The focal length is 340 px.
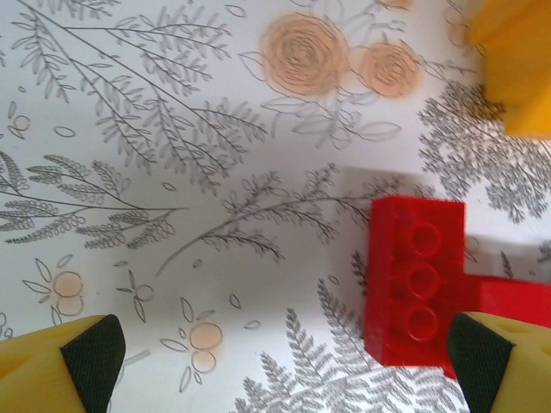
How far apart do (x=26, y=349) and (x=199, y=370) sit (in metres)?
0.076

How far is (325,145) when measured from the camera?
150 mm

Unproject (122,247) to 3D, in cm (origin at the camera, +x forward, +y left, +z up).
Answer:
(13.5, 6.3, -1.6)

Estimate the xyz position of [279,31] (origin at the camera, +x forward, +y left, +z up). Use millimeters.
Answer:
(151, 0, 80)

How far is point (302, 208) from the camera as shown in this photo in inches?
5.75

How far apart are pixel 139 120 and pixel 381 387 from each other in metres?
0.154

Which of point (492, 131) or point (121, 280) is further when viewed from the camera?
point (492, 131)

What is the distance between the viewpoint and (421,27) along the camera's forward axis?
16.1cm

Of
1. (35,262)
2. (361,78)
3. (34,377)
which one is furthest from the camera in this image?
(361,78)

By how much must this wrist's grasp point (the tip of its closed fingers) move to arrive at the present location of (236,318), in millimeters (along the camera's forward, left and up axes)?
(45, 19, -12)

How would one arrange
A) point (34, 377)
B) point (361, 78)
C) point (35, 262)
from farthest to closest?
1. point (361, 78)
2. point (35, 262)
3. point (34, 377)

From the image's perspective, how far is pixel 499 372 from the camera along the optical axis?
0.073m

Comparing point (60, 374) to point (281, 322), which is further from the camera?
point (281, 322)

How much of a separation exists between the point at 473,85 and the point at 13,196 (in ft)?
0.690

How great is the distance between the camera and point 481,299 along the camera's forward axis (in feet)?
0.393

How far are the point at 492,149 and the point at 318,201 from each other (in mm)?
91

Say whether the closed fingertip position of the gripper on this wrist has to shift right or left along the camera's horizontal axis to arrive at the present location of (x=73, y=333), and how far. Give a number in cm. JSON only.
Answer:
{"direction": "left", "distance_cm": 5.0}

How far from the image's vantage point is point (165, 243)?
0.451ft

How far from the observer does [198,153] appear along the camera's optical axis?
14.2 centimetres

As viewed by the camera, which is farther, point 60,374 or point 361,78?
point 361,78

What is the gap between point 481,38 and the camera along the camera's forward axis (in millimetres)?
154

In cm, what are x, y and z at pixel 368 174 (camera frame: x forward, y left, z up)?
(15.1, -4.0, 1.5)

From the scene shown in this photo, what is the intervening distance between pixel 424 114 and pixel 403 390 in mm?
125

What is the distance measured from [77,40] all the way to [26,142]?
0.048 m

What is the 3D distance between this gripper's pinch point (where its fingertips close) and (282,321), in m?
0.049

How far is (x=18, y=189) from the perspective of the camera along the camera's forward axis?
13.2 centimetres

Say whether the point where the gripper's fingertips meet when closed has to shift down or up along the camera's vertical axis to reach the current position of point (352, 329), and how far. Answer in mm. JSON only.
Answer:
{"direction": "down", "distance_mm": 19}
